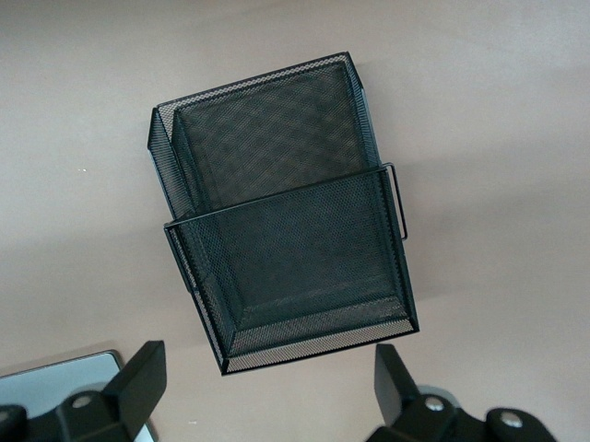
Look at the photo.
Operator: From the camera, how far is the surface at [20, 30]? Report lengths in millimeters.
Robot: The camera is 483 millimeters from the surface at [20, 30].
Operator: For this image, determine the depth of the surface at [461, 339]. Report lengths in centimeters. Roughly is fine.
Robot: Around 59 centimeters.
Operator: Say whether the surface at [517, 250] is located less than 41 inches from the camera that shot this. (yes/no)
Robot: yes
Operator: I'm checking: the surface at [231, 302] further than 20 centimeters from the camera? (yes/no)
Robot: yes
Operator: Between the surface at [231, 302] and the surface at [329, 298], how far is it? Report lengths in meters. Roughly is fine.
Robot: ~0.15 meters
